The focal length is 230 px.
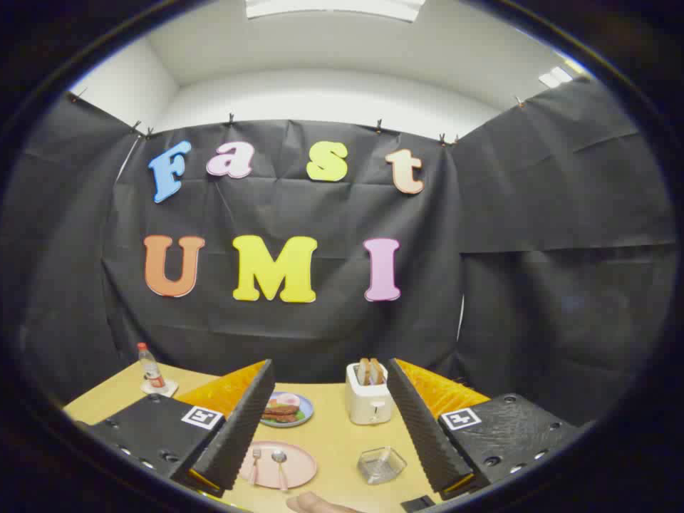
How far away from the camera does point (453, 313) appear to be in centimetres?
94.3

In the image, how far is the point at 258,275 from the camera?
884 millimetres

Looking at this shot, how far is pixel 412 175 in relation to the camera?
1.07 m

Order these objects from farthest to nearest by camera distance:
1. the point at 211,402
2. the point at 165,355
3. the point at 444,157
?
the point at 444,157 > the point at 165,355 > the point at 211,402

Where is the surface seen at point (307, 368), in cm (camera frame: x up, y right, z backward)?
(-53.8, -14.5, -85.3)

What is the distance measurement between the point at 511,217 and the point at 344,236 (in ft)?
2.35

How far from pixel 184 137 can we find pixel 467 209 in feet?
5.15

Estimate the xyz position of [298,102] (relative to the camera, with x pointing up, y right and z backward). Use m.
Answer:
(1.044, -0.251, -1.038)

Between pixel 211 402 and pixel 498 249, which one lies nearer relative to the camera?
pixel 211 402

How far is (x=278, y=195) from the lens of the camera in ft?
3.10

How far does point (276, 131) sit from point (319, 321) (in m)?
1.08

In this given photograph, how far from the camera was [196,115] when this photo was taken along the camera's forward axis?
0.91 meters

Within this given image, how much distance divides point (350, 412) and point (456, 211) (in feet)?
3.53

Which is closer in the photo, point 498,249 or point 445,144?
point 498,249

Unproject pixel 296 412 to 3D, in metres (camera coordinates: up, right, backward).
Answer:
(-0.536, -0.137, -0.524)

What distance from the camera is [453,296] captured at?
954 millimetres

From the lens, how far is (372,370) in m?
0.58

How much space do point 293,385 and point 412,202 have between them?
1050 mm

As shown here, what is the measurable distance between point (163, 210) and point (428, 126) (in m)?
1.56

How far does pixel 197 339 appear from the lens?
2.532 feet

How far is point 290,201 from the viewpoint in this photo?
95.1 cm

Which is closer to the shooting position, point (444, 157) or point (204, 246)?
point (204, 246)

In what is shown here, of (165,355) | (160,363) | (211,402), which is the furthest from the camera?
(165,355)
